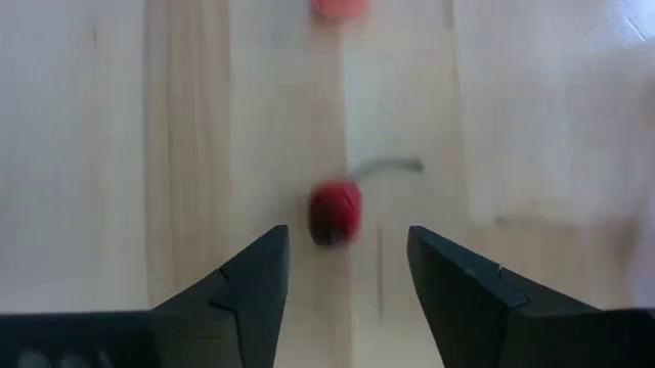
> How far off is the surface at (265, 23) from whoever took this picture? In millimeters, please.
130 millimeters
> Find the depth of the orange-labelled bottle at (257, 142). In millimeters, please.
I don't see any orange-labelled bottle in this image.
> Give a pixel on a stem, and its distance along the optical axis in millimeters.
(387, 164), 126 millimeters
